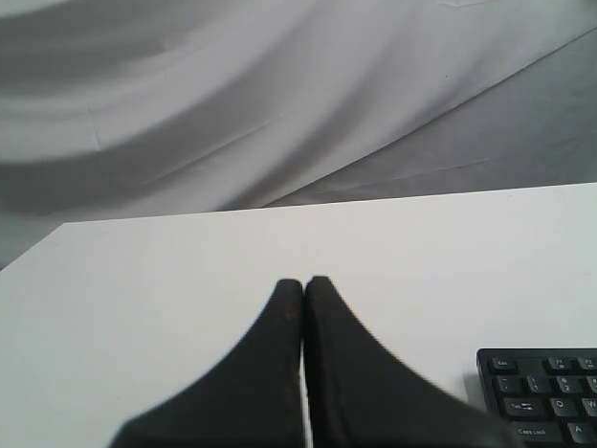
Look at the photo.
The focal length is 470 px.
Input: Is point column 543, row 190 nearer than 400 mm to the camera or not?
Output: no
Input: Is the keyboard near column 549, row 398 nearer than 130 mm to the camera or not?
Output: no
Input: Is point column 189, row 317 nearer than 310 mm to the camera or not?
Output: no
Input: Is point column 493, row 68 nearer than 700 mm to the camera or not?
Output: no
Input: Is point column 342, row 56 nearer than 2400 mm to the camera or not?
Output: yes
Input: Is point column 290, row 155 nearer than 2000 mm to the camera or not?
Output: yes
